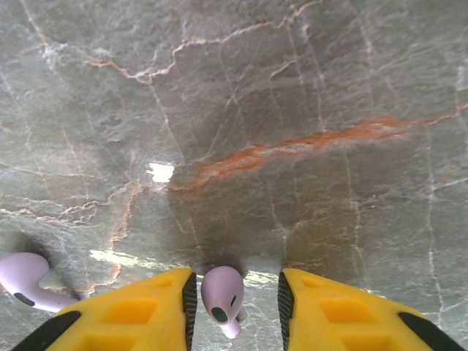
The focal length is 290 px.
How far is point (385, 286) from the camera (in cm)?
8.6
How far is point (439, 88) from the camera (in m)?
0.06
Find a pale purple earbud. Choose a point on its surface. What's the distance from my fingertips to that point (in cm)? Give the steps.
Where the fingertips would meet: at (238, 280), depth ~ 9.3 cm
Pale purple earbud: at (221, 290), depth ~ 8.0 cm
Ahead = object depth - fingertip depth = 8.0 - 9.3 = -1.3 cm
Right of the fingertips ~ -0.5 cm
Down from the fingertips ~ -0.2 cm
Straight-line distance = sqrt(ahead**2 + right**2 + down**2) = sqrt((-1.3)**2 + (-0.5)**2 + (-0.2)**2) = 1.4 cm
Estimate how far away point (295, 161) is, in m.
0.07
